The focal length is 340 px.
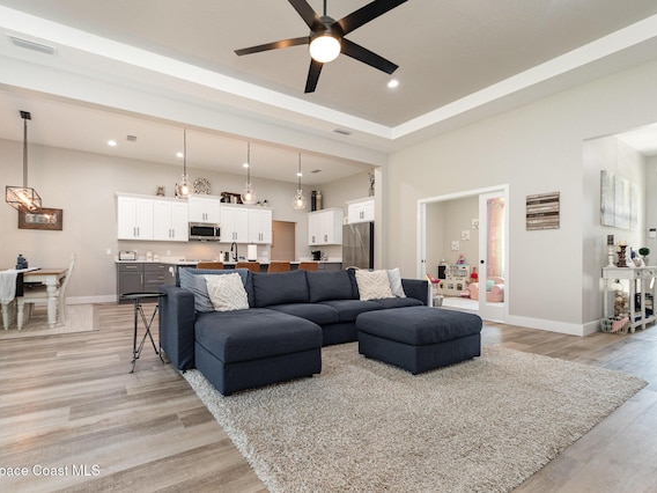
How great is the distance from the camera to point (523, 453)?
1791 millimetres

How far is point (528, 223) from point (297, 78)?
3819 millimetres

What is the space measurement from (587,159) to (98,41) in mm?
6022

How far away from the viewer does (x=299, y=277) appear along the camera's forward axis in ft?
13.6

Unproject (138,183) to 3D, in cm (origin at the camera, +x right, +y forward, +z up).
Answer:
(-441, 758, 146)

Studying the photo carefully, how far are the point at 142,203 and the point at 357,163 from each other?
4.81m

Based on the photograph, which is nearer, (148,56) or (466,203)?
(148,56)

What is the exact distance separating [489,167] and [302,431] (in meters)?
4.96

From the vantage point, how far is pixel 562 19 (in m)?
3.50

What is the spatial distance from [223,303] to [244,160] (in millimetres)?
5168

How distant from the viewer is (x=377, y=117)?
587cm

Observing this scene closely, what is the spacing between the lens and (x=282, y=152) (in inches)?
280

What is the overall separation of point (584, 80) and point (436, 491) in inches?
199

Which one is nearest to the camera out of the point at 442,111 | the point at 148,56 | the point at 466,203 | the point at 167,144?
the point at 148,56

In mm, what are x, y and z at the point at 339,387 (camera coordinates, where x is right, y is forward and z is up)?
(79, 2589, -1077)

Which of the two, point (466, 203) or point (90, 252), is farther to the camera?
point (466, 203)

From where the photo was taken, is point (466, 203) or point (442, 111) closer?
point (442, 111)

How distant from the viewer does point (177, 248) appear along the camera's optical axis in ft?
26.3

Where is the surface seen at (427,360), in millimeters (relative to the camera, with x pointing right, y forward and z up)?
(835, 2915, -970)

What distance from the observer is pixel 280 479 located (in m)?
1.51

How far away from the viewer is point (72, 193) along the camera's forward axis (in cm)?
685

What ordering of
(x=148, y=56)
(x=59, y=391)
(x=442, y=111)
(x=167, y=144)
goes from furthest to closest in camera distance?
1. (x=167, y=144)
2. (x=442, y=111)
3. (x=148, y=56)
4. (x=59, y=391)

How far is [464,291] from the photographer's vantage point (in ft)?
28.5
